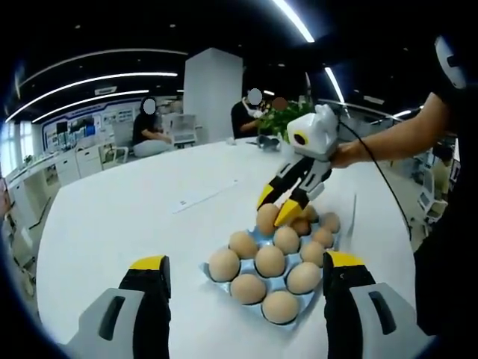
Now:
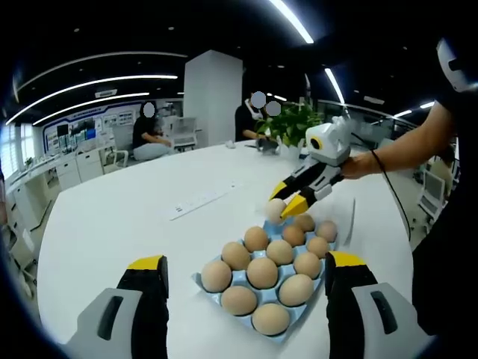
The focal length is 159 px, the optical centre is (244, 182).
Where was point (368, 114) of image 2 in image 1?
[368, 113]
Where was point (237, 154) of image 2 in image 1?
[238, 151]
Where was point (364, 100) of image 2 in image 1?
[363, 100]
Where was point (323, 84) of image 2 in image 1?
[323, 83]
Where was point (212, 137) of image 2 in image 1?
[212, 134]
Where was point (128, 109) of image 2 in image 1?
[127, 106]
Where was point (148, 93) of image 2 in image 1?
[147, 91]
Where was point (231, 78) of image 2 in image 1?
[232, 77]
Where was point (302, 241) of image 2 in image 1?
[307, 232]
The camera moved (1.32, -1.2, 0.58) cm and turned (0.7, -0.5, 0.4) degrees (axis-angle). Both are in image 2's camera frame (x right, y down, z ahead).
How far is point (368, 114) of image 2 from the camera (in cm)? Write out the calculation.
Match in image 1: (368, 113)
Lens distortion: too large to triangulate
Depth by eye: about 339.2 cm
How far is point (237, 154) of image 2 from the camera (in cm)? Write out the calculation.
Match in image 1: (238, 151)
Lens distortion: small
Corrected for the turn = (238, 151) rotated by (-0.7, 0.5, -0.4) degrees = (239, 153)
Disparity in x = 239 - 237 = 2 px, too small to triangulate
Depth by eye: about 92.8 cm
